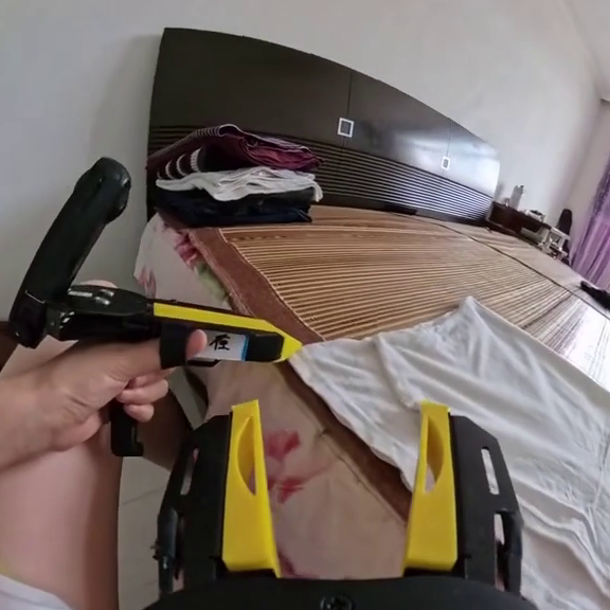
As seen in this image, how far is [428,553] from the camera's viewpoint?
45mm

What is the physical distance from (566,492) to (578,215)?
15.581 ft

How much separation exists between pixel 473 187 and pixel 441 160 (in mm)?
496

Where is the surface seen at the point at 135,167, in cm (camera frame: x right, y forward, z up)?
(-59.4, 92.5, 49.7)

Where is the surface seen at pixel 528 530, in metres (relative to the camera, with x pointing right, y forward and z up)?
(0.180, 0.148, -0.174)

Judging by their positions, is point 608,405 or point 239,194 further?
point 239,194

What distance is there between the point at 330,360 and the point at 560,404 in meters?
0.33

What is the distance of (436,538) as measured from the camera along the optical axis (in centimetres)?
4.9

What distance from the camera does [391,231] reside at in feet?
2.97

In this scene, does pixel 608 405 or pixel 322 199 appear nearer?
pixel 608 405

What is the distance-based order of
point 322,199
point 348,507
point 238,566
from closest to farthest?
point 238,566
point 348,507
point 322,199

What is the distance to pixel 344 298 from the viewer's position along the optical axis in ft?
1.49

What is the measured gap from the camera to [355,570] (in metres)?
0.16

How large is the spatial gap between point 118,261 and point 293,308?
0.92m

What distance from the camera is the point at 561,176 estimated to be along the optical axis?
107.82 inches

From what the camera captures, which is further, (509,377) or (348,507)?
(509,377)

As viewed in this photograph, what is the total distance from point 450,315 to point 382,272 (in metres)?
0.17

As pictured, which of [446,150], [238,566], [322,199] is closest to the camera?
[238,566]

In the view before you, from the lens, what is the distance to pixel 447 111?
5.125 ft

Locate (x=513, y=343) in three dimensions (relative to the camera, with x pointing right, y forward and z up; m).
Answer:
(0.343, 0.415, -0.051)

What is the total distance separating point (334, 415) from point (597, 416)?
0.40 meters

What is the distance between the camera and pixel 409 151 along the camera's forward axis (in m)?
1.47

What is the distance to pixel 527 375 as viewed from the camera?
0.34m
